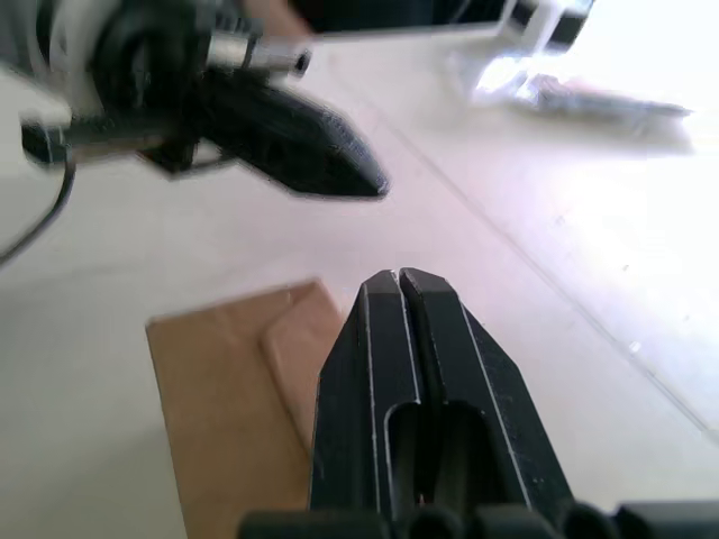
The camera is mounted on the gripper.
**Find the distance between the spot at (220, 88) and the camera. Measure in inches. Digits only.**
5.8

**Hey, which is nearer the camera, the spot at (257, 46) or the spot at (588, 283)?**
spot at (257, 46)

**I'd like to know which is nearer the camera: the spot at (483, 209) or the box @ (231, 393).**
box @ (231, 393)

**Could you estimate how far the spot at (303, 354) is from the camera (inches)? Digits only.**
6.3

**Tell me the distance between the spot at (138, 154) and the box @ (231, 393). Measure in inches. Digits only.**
3.5

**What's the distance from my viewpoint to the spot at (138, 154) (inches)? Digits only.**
6.0

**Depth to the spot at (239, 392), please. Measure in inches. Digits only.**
5.9

